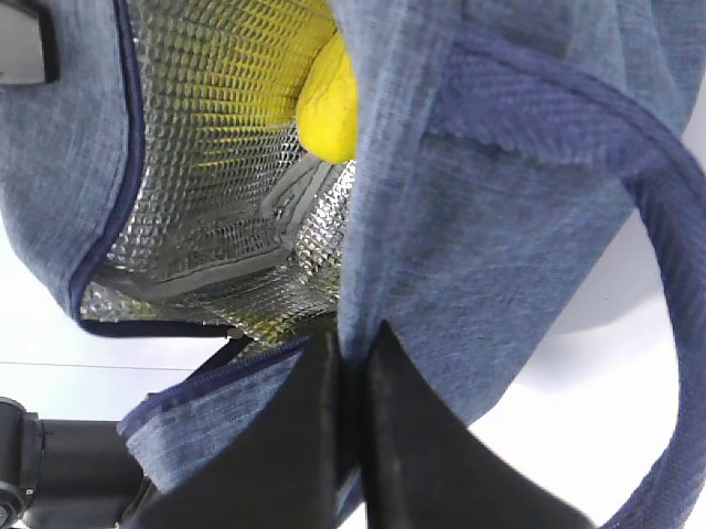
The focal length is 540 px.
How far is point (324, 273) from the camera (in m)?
0.307
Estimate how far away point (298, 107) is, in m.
0.261
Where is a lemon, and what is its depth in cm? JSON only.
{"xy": [327, 107], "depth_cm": 24.6}
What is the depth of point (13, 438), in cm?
42.0
